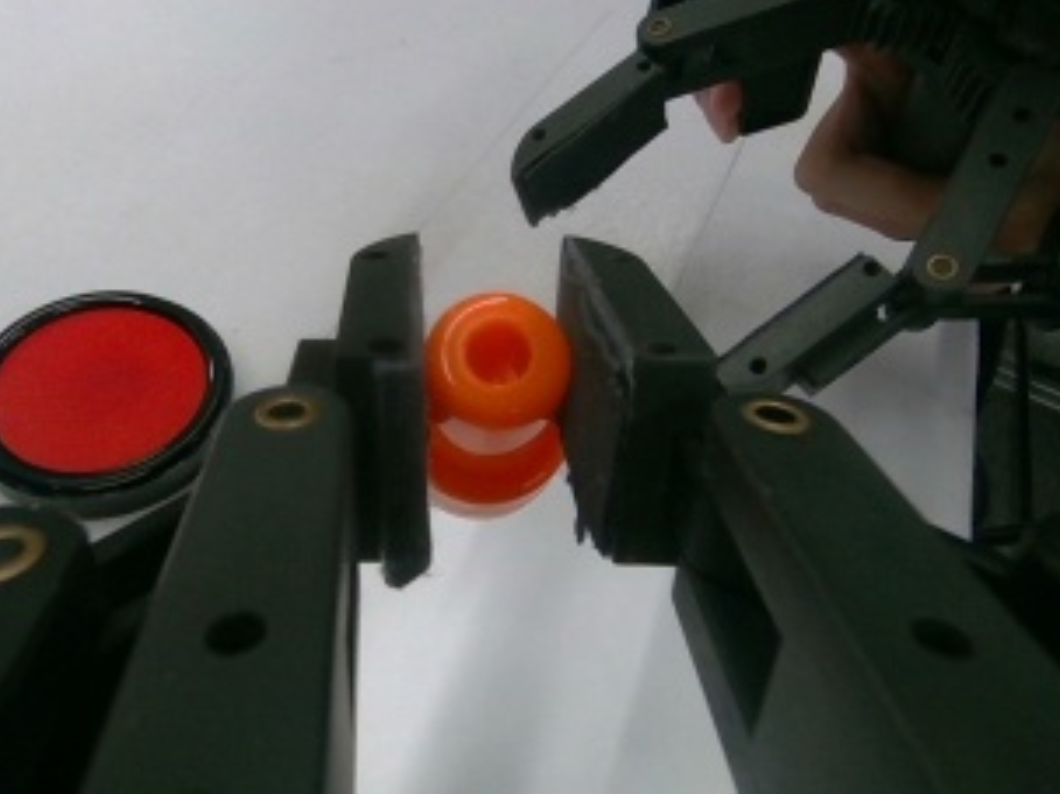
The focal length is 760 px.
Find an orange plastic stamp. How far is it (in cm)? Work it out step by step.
Position in the image: (495, 341)
Edge pixels: (498, 295), (498, 515)
Span in pixels = 515 − 295 = 220 px
Physical span ≈ 3.3 cm
Distance = focal length × physical span ÷ span in pixels = 760 × 3.3 ÷ 220 = 11.4 cm
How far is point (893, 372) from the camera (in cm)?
26.6
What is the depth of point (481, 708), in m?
0.176
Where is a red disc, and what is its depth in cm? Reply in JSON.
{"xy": [99, 383], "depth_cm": 20.3}
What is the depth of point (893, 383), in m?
0.262
